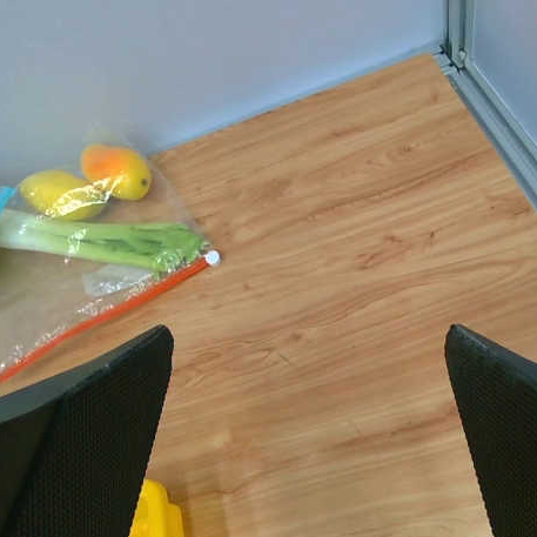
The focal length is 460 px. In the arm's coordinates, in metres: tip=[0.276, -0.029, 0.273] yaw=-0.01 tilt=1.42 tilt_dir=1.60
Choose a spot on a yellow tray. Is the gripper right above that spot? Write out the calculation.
Yellow tray: at (156, 535)
Going straight down, the gripper lands at: (389, 469)
Gap right in the image ~ -0.164 m
Gap up in the image ~ -0.049 m
Image right, in the arm's axes = (cos(yaw), sin(yaw)) = (cos(-0.01), sin(-0.01)) = (1.000, -0.010)
Image up, in the arm's axes = (-sin(yaw), cos(yaw)) = (0.010, 1.000)
Move = gap right * image right + gap up * image up = -0.164 * (1.000, -0.010) + (-0.049) * (0.010, 1.000) = (-0.164, -0.047) m
New position = tip + move = (0.276, -0.029) + (-0.164, -0.047) = (0.112, -0.076) m
Distance to move = sqrt((-0.164)**2 + (-0.047)**2) = 0.171 m
Lined up (within 0.02 m)? 0.171 >= 0.02, so no
